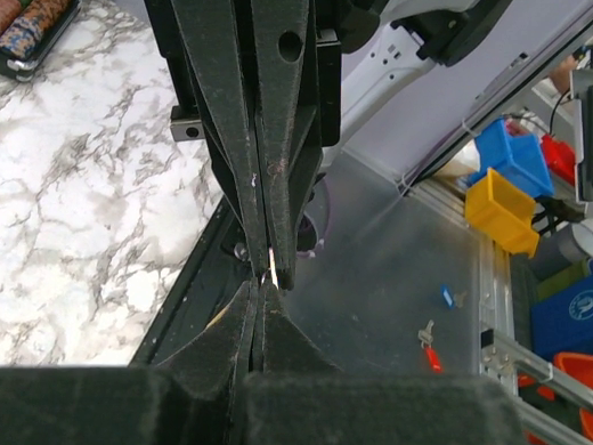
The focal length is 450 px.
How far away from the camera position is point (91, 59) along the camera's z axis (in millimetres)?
701

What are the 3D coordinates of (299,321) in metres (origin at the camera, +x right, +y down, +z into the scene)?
(0.004, 0.141, 0.634)

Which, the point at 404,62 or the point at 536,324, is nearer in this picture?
the point at 404,62

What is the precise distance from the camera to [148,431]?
36 mm

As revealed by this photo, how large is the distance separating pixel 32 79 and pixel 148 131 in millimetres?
173

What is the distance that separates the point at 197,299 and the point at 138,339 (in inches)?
3.69

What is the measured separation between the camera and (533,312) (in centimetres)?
240.1

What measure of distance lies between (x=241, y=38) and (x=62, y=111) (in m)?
0.571

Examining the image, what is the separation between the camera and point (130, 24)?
793mm

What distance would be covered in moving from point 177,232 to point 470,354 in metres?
0.540

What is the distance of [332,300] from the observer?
686 millimetres

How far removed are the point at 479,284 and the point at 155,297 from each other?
647 mm

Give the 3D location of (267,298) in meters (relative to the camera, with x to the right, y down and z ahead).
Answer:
(-0.008, 0.022, 0.128)

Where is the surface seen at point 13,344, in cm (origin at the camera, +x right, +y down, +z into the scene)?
(-29.1, 12.5, 44.0)

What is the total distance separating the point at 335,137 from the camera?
0.211 meters

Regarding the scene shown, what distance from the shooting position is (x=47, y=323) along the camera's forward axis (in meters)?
0.467

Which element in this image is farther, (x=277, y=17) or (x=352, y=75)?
(x=352, y=75)

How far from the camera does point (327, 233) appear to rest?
75.8 centimetres

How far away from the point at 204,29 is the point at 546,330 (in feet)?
8.192

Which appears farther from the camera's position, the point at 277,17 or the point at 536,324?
the point at 536,324

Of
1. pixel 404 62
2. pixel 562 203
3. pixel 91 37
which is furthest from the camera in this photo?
pixel 562 203

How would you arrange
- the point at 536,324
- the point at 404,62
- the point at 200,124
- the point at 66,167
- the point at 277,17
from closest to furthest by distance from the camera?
the point at 277,17 < the point at 200,124 < the point at 404,62 < the point at 66,167 < the point at 536,324

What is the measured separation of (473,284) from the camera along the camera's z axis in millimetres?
891
